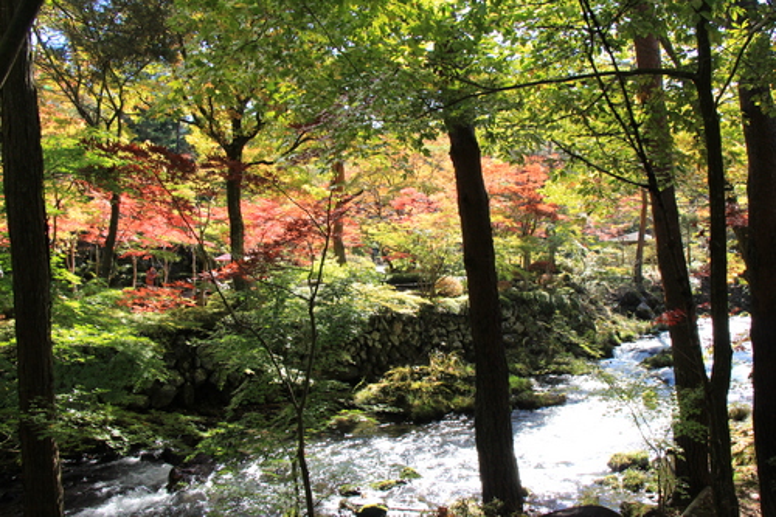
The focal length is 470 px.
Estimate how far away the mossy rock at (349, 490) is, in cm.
532.8
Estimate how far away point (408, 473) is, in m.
5.725
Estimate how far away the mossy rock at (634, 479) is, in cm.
525.8
